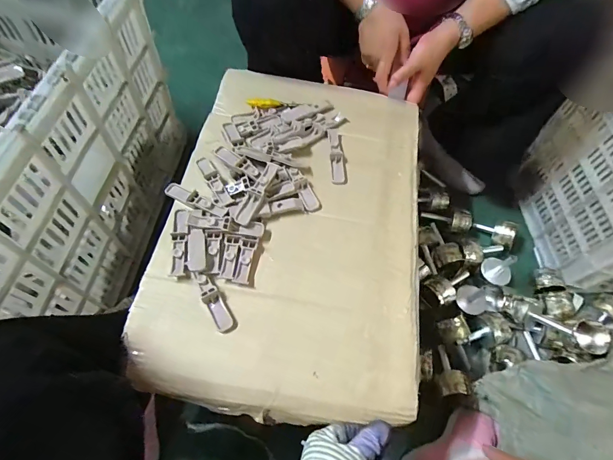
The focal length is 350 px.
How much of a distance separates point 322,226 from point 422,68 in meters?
0.34

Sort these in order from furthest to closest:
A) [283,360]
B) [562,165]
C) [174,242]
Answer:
1. [562,165]
2. [174,242]
3. [283,360]

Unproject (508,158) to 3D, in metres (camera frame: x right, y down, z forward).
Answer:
(0.471, -0.166, 0.821)

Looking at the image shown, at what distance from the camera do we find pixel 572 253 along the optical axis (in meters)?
0.72

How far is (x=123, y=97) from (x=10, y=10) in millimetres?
426

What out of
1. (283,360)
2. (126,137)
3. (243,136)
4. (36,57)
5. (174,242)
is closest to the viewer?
(283,360)

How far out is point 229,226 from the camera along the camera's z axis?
45.9 centimetres

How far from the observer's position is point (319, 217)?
19.71 inches

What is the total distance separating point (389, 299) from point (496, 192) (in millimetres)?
570

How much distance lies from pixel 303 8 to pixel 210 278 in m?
0.56

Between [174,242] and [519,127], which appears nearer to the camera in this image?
[174,242]

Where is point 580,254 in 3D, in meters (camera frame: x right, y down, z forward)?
(0.548, 0.050, 0.703)

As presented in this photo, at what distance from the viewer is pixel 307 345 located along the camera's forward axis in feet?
1.35

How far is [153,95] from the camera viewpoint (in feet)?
2.31

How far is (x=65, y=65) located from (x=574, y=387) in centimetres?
87.0

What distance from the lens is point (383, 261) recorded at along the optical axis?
1.554 ft

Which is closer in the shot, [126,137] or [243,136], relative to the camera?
[243,136]

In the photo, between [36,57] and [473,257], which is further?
[36,57]

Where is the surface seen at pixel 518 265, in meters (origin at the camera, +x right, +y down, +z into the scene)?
(0.484, 0.081, 0.804)

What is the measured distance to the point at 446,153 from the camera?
0.87 metres

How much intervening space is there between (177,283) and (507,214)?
77.7cm

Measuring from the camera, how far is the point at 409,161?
0.55 metres

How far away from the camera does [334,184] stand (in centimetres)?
52.6
